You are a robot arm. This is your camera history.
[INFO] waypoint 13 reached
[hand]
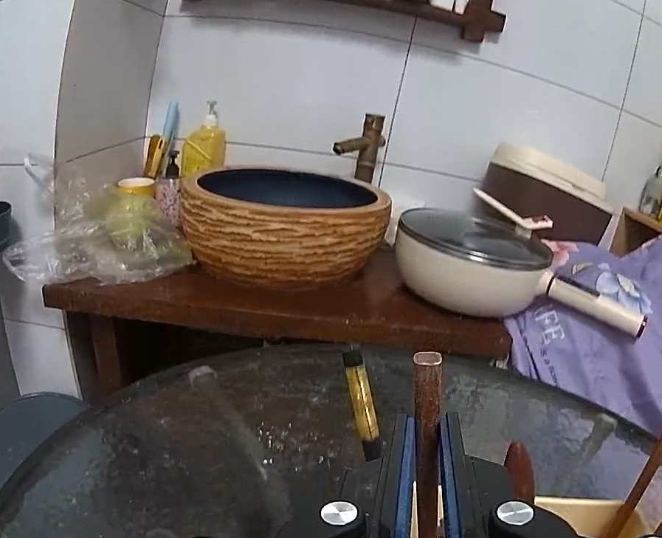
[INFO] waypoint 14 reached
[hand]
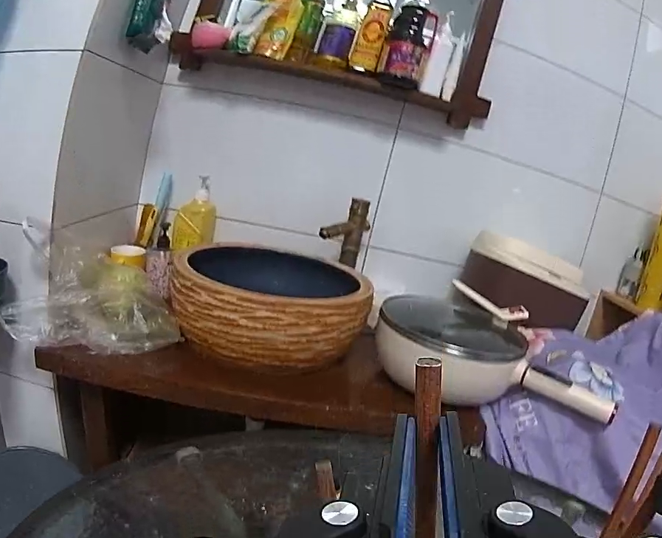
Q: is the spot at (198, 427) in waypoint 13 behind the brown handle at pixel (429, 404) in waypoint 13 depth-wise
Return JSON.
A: {"answer": true}
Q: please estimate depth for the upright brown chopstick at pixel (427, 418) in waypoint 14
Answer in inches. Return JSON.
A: {"answer_in": 4.5}
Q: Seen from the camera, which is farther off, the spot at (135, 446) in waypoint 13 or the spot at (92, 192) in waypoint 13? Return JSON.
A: {"answer": "spot at (92, 192) in waypoint 13"}
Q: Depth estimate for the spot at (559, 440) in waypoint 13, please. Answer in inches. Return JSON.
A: {"answer_in": 17.9}
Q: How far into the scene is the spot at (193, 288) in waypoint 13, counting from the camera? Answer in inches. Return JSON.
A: {"answer_in": 28.0}
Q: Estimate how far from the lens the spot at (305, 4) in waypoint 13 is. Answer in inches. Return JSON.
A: {"answer_in": 36.4}
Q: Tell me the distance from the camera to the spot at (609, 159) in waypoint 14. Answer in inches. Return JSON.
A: {"answer_in": 42.0}
